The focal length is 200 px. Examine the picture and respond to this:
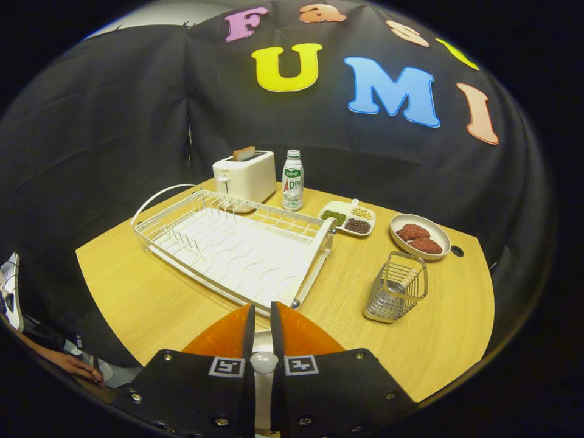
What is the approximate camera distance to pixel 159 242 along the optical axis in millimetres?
402

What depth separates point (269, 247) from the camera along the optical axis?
41.7 centimetres

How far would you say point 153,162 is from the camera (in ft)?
2.463

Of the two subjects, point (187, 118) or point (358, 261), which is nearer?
point (358, 261)

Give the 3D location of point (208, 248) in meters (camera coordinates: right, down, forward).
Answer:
(-0.181, 0.073, 0.403)

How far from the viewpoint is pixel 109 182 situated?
22.33 inches

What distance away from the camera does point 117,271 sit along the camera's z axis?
0.308 meters

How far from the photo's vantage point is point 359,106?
1.860 ft

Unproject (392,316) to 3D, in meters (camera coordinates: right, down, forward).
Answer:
(0.170, 0.174, 0.256)

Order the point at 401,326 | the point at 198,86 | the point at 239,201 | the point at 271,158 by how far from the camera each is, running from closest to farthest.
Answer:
the point at 401,326 → the point at 239,201 → the point at 271,158 → the point at 198,86

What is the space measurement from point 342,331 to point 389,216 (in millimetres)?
466

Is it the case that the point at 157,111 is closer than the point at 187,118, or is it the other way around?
the point at 157,111

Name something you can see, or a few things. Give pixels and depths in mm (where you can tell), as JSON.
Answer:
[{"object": "shallow bowl", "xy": [420, 236], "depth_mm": 469}, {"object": "white wire dish rack", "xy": [236, 243]}, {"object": "divided snack tray", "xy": [348, 218], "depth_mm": 551}, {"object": "white toaster", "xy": [244, 175], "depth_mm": 497}, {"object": "white bottle", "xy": [292, 180], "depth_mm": 545}, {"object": "small wire basket", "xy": [396, 287]}]

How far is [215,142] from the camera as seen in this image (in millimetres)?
865

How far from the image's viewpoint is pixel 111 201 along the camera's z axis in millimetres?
603

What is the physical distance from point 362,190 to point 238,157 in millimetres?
478

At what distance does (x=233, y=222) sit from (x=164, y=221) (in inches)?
8.41

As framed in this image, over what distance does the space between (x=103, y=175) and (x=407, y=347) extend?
1.125 m
